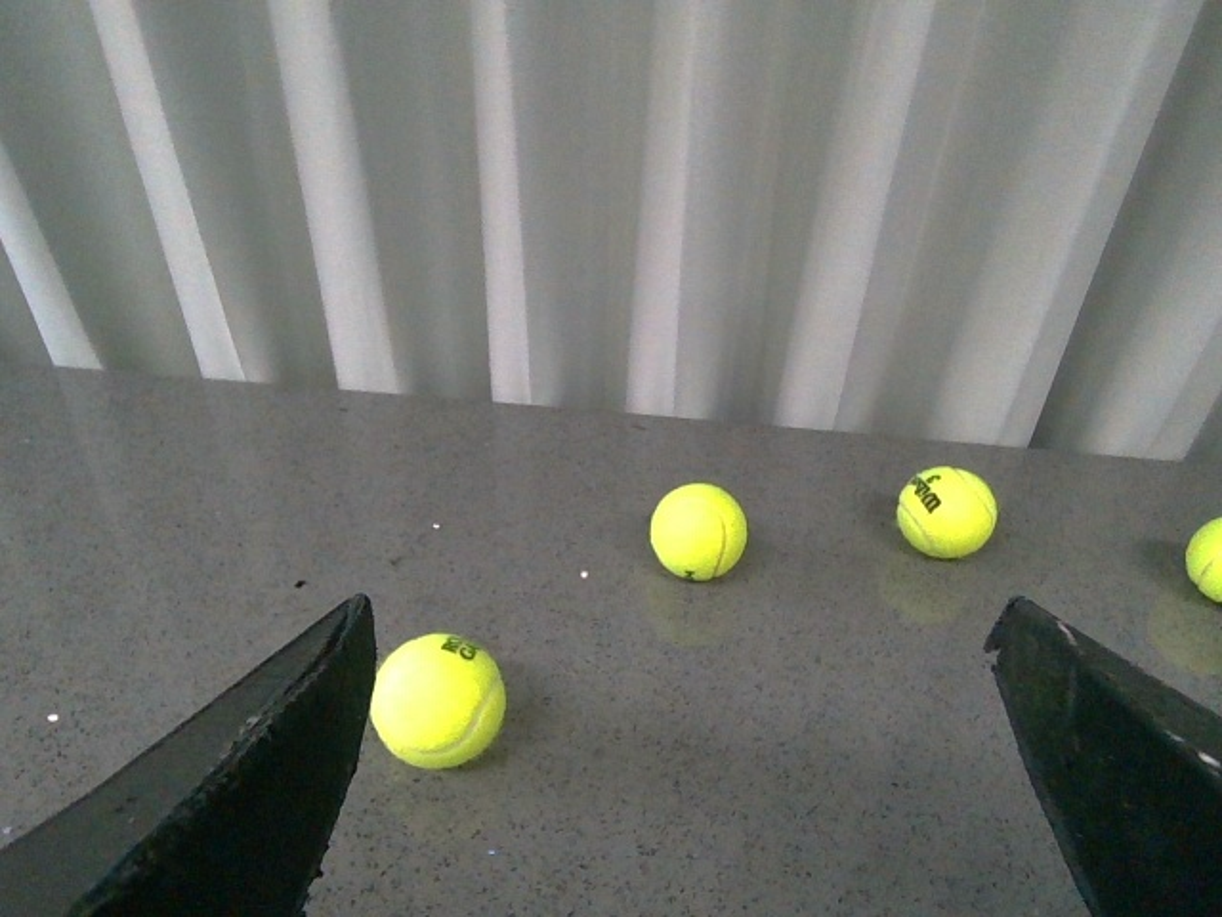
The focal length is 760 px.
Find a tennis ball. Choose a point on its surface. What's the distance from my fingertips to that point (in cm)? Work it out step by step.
Where the fingertips would meet: at (677, 630), depth ≈ 10.2 cm
Tennis ball: at (440, 700), depth ≈ 36.7 cm
Forward = object depth - fingertip depth = 36.7 - 10.2 = 26.5 cm
Right of the fingertips ≈ -9.1 cm
Down from the fingertips ≈ 9.0 cm
Distance = sqrt(forward^2 + right^2 + down^2) = sqrt(26.5^2 + (-9.1)^2 + 9.0^2) = 29.4 cm
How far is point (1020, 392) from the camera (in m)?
0.697
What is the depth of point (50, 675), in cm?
42.9
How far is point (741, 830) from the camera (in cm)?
37.4
